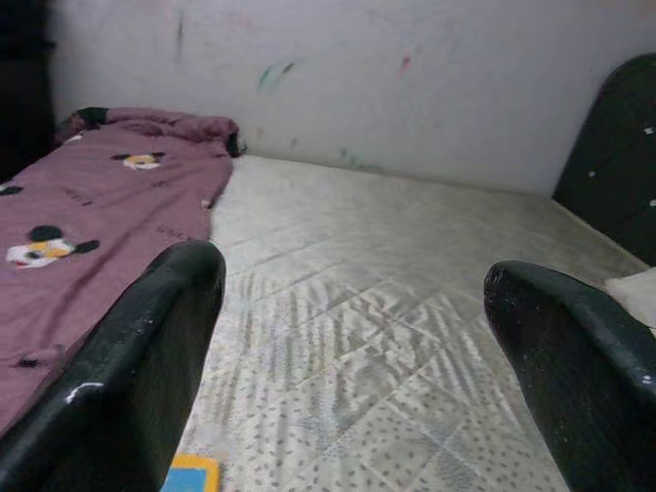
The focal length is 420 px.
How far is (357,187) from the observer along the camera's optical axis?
1.375 m

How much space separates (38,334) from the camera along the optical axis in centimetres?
54.9

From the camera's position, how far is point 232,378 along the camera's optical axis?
58.3cm

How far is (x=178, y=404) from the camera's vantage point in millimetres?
77

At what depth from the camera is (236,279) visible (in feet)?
2.607

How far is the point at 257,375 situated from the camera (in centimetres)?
59.6

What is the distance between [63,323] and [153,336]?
624mm

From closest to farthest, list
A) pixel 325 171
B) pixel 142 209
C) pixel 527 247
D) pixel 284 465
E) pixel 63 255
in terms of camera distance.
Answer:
pixel 284 465 → pixel 63 255 → pixel 142 209 → pixel 527 247 → pixel 325 171

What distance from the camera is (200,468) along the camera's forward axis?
0.457 meters

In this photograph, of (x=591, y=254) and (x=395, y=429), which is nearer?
(x=395, y=429)

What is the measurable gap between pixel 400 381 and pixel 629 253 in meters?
1.044

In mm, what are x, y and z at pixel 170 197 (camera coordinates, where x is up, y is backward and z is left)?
(111, -989, 380)

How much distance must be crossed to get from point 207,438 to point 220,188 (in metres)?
0.761

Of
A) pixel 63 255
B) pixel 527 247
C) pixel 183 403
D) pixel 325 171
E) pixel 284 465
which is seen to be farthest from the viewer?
pixel 325 171

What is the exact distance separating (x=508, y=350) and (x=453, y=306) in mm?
780

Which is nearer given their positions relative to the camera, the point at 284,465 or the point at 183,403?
the point at 183,403

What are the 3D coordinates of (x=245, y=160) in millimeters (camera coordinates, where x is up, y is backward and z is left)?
(283, -1406, 286)

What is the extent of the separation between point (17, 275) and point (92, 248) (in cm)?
12.2

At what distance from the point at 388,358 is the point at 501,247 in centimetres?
63.5

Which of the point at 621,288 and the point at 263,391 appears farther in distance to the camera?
the point at 621,288

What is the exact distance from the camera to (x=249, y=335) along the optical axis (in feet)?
2.180

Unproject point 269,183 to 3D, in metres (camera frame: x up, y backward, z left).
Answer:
(0.181, -1.256, 0.184)

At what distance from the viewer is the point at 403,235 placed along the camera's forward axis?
3.616 ft
